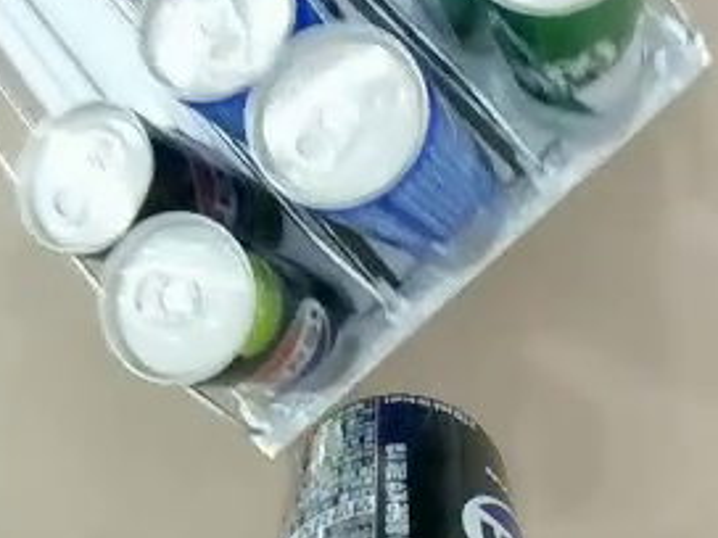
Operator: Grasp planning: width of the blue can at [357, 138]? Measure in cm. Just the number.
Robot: 4.7
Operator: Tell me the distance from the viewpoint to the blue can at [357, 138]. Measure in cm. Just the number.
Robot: 25.2
